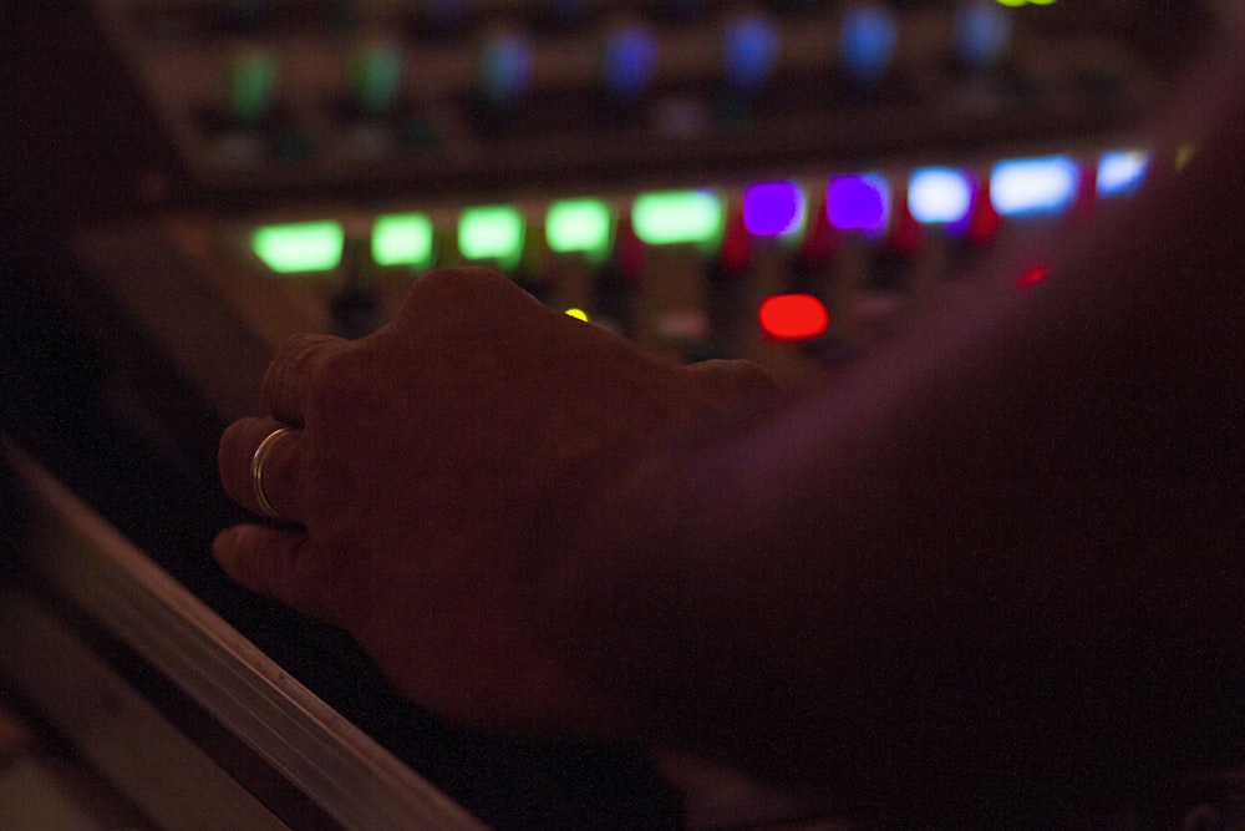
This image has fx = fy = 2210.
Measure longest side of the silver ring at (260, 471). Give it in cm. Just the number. 2.0
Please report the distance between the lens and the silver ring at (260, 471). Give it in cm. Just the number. 56.0
